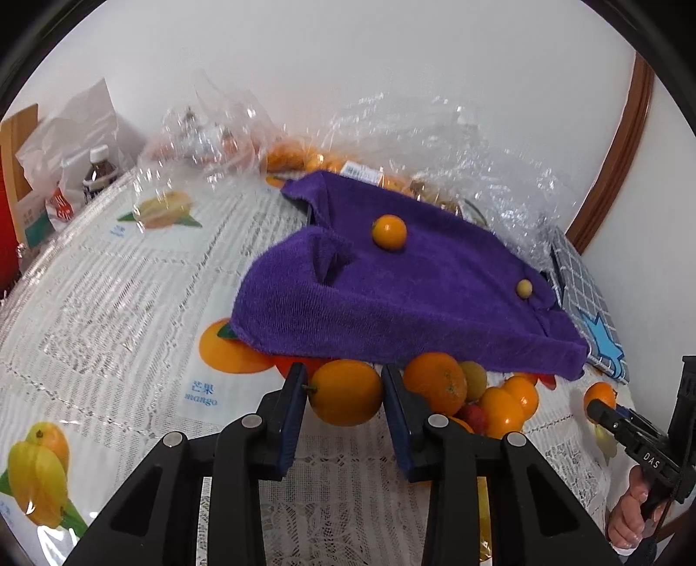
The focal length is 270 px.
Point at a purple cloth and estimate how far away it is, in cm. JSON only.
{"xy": [325, 293], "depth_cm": 14.0}
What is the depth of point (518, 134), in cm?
38.6
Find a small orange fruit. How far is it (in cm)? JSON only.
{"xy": [390, 230], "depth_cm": 24.3}
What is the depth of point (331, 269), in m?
0.191
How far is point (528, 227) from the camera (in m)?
0.351
